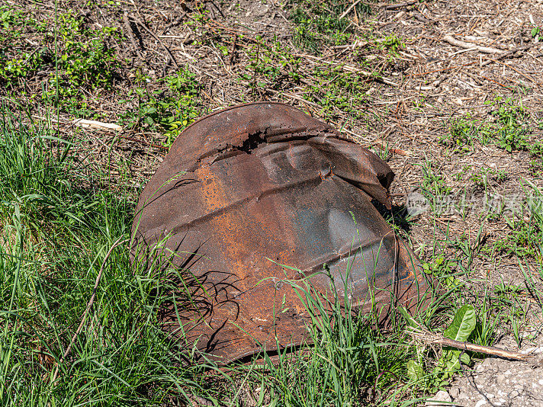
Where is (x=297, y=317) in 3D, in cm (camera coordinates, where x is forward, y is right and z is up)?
(203, 11, -50)

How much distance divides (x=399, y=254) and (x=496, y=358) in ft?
2.21

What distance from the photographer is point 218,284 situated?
2.07m

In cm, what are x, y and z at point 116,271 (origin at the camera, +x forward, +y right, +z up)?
(224, -75, -33)

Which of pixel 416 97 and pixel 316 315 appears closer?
pixel 316 315

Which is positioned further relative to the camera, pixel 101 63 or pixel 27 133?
pixel 101 63

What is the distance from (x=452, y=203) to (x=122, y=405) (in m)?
2.45

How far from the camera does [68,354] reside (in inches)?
81.6

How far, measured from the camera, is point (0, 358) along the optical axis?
1.91m

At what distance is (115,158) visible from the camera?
338 cm

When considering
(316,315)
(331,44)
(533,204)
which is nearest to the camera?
(316,315)

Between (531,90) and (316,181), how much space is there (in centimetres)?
290

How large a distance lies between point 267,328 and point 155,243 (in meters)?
0.65

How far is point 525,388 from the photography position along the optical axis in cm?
203

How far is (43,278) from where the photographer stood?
2295 millimetres

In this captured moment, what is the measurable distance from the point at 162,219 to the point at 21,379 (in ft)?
2.87

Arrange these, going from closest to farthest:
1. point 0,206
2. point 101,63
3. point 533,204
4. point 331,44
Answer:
point 0,206
point 533,204
point 101,63
point 331,44

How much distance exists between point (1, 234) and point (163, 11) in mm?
2844

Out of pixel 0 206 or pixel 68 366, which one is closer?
pixel 68 366

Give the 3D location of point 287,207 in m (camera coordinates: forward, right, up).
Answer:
(2.13, 0.07, -0.02)

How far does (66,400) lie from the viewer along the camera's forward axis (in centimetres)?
187

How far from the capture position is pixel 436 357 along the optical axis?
218 cm

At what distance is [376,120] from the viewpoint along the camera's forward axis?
156 inches
